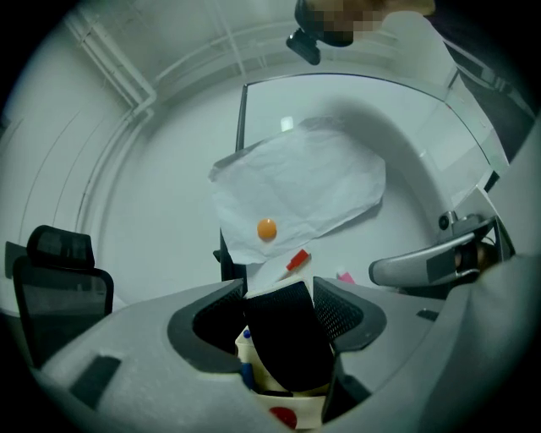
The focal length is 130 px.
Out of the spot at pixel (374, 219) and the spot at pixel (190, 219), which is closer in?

spot at pixel (374, 219)

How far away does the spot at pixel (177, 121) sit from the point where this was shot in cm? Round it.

110

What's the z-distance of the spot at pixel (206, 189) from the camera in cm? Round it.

27

